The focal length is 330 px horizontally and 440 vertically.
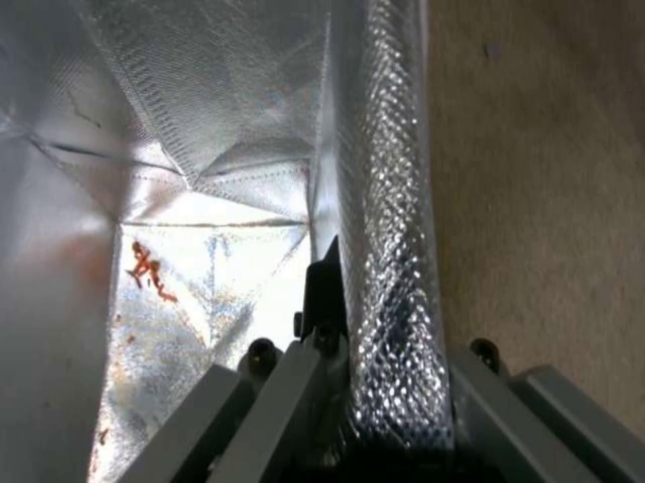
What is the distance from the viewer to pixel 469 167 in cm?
40.9

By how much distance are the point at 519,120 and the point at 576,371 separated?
0.837 feet

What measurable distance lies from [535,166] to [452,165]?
0.128 m

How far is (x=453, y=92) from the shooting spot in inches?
17.52

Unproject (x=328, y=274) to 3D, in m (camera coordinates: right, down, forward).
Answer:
(0.002, 0.008, 0.118)

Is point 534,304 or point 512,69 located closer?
point 534,304

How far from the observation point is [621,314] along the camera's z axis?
39.1cm

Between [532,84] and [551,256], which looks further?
[532,84]

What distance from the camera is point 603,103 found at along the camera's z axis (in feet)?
1.646

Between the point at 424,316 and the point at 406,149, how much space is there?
33 mm

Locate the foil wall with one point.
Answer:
(390, 268)

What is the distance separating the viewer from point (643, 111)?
51.6 centimetres

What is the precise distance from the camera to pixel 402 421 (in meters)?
0.078

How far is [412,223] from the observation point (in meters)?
0.084

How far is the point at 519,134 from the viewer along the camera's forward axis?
0.445 meters

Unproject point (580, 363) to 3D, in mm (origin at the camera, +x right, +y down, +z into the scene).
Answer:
(292, 101, 364)

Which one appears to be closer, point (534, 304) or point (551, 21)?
point (534, 304)
